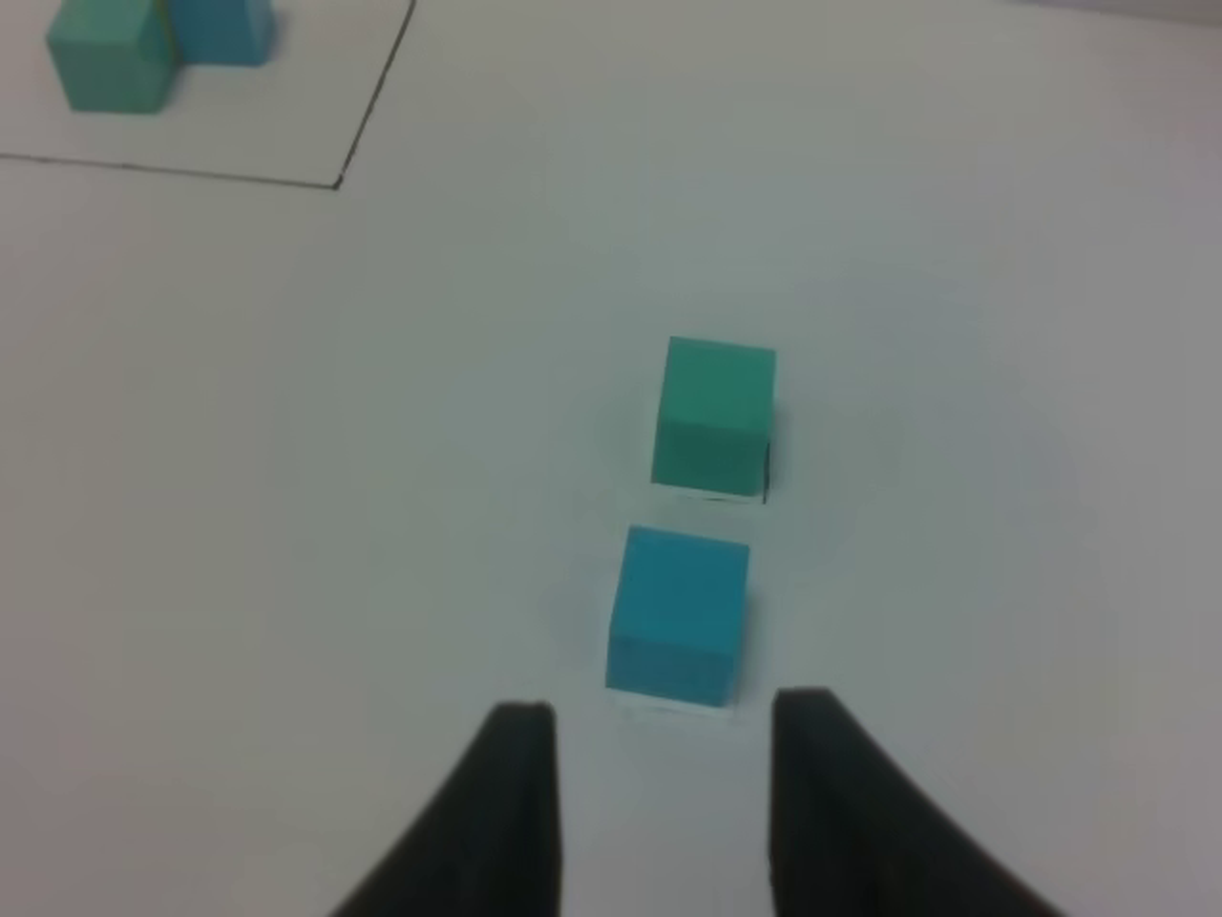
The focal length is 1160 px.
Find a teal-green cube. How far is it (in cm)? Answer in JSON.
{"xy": [715, 413], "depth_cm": 41.4}
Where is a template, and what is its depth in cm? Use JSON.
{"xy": [136, 46], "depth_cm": 55.0}
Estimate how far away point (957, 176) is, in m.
0.571
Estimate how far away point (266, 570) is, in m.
0.413
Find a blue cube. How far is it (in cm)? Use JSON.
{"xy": [678, 614], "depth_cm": 36.4}
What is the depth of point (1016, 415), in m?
0.477
